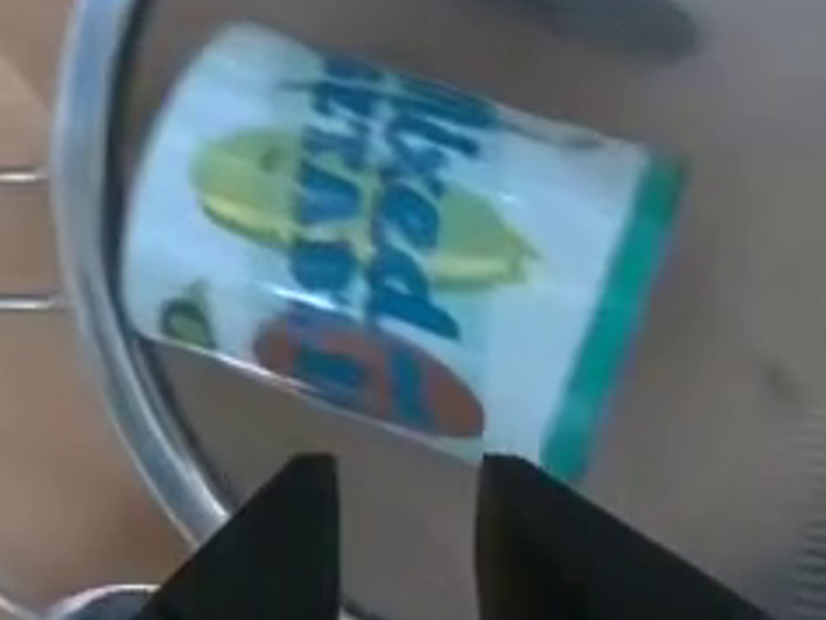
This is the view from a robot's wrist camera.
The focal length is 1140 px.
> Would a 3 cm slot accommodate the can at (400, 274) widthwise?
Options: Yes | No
No
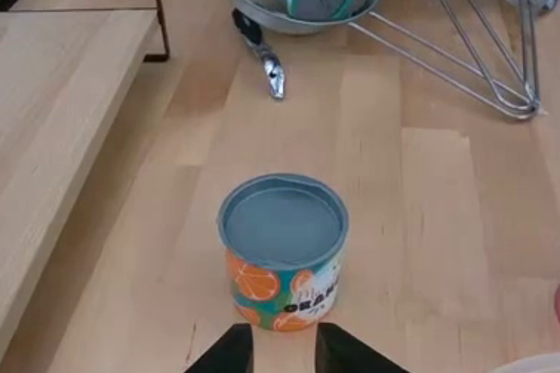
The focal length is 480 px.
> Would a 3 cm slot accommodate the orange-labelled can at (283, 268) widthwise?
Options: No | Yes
No
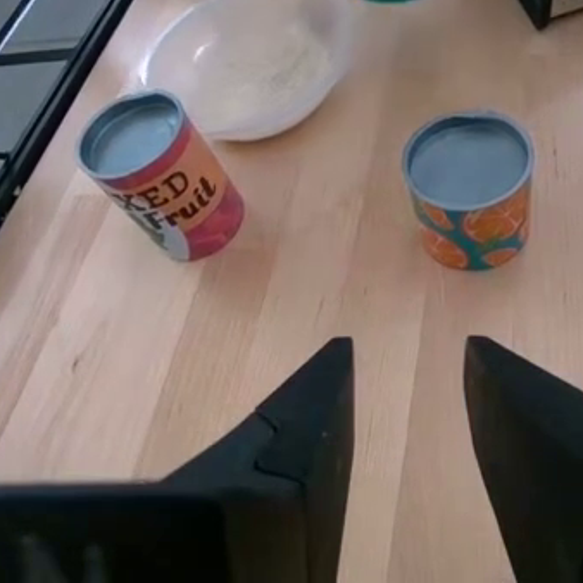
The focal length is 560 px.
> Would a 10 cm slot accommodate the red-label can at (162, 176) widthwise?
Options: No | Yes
Yes
